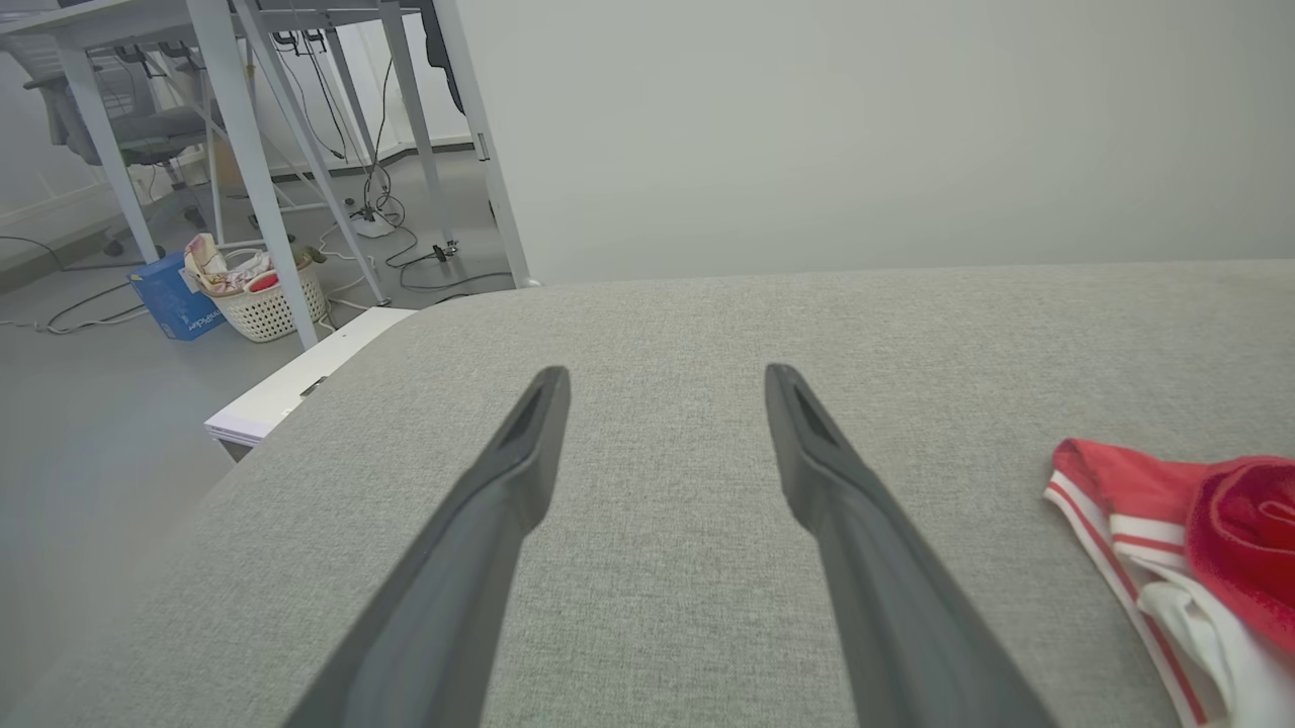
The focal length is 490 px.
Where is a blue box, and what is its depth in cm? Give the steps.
Location: (186, 314)
Edge pixels: (153, 262), (200, 335)
Size in the image = √((200 - 153)² + (335 - 262)²) = 87 px
Real size ≈ 22.5 cm
Distance = focal length × real size / size in the image = 490 × 22.5 / 87 = 126.7 cm
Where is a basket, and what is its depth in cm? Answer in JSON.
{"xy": [258, 314], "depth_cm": 124.4}
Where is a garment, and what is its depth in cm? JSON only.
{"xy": [1121, 493], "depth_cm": 18.5}
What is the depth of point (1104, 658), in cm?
15.9
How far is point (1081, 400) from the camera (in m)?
0.250
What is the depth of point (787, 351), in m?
0.319
